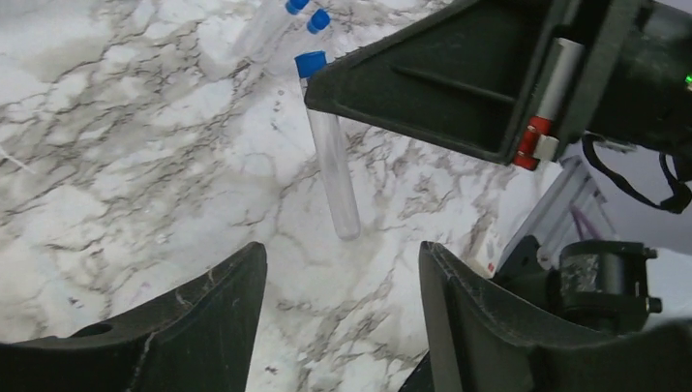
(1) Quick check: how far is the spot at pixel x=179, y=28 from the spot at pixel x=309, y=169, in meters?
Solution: 0.154 m
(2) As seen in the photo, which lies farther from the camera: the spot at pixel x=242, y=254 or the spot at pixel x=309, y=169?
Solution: The spot at pixel x=309, y=169
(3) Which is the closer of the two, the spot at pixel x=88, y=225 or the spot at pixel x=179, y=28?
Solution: The spot at pixel x=88, y=225
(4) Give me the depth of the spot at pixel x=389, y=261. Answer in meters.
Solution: 0.392 m
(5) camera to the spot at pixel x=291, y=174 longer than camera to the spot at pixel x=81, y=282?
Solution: Yes
